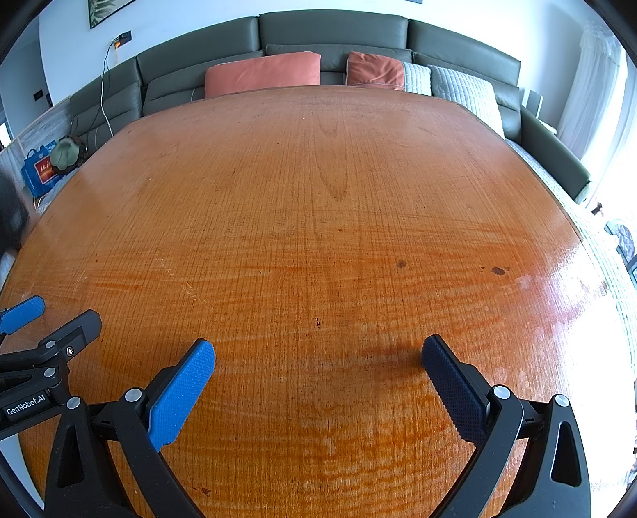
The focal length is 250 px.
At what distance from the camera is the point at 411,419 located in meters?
0.09

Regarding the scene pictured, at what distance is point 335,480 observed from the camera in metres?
0.07

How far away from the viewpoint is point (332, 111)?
0.30 m

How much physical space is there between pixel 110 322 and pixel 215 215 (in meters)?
0.11

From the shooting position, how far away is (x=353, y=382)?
0.10 metres

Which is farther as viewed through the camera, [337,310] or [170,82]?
[170,82]

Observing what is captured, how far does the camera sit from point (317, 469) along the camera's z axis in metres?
0.08

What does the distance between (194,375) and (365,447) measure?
78mm

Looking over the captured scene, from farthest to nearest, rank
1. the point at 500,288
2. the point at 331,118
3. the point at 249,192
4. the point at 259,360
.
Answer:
the point at 331,118
the point at 249,192
the point at 500,288
the point at 259,360

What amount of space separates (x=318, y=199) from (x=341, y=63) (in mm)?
1177

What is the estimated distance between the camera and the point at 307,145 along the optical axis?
0.769ft

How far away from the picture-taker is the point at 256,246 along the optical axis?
0.499 ft

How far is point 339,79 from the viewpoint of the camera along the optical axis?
0.97 metres

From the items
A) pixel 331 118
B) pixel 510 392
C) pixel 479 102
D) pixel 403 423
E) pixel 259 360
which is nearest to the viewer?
pixel 510 392

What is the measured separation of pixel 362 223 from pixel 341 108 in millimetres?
241

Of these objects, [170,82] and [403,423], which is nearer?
[403,423]

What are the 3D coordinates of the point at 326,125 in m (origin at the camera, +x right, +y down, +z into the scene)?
(0.009, -0.156, 0.268)

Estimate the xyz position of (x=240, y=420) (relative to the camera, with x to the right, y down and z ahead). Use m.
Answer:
(-0.034, 0.070, 0.091)

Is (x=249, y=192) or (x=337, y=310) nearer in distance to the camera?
(x=337, y=310)

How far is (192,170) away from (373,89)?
0.38 meters

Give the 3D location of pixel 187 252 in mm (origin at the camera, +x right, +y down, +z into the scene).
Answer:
(-86, -5, 150)

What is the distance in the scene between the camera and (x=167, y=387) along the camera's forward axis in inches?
2.70

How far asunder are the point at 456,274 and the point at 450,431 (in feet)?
0.30
